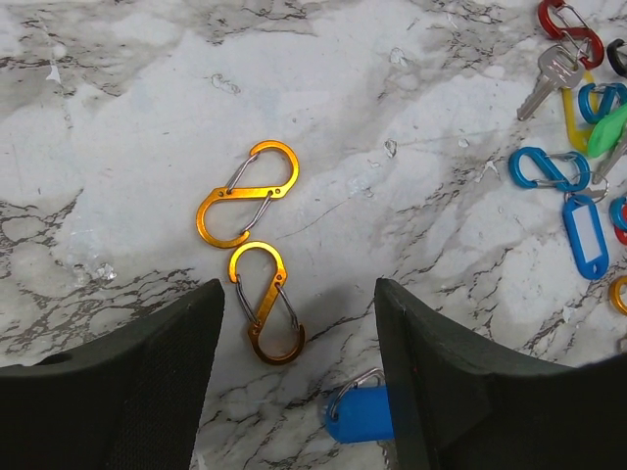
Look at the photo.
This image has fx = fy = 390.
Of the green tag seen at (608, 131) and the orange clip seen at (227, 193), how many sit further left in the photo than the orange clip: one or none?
none
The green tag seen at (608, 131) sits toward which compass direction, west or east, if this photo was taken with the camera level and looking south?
west
